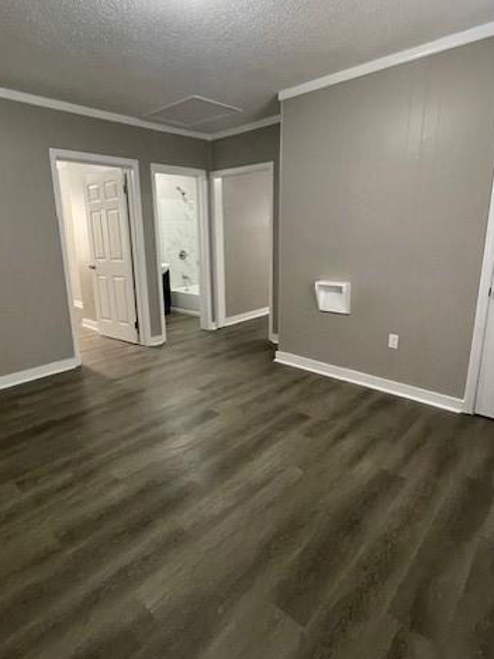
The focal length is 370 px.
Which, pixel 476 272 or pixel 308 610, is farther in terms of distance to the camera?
pixel 476 272

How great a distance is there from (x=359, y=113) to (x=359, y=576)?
3089mm

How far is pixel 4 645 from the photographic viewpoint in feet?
4.16

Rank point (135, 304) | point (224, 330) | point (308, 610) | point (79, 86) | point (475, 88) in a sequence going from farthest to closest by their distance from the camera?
point (224, 330), point (135, 304), point (79, 86), point (475, 88), point (308, 610)

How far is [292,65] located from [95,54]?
1.44 metres

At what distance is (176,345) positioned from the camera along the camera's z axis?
4.57 metres

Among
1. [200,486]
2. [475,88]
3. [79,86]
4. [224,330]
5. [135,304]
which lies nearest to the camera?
[200,486]

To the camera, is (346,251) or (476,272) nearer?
(476,272)

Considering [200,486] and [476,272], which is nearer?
[200,486]

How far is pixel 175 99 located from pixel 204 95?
29 centimetres

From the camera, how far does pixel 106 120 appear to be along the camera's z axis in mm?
3663

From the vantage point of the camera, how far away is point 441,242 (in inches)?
108

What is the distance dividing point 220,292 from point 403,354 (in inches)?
109

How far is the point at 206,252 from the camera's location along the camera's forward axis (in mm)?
4923

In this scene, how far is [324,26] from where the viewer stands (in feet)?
7.42

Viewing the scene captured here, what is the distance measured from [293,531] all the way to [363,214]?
7.91 feet

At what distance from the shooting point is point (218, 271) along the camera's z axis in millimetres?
5069

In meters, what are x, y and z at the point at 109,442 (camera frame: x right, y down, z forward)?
(-0.93, 0.75, 2.47)

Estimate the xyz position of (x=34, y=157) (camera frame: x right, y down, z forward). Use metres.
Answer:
(-1.94, -1.58, 3.23)

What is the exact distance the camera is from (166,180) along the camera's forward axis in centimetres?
641

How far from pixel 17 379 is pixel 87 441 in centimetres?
147

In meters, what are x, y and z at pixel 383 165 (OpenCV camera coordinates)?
(1.06, -1.29, 2.91)

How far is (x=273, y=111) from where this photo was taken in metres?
3.84
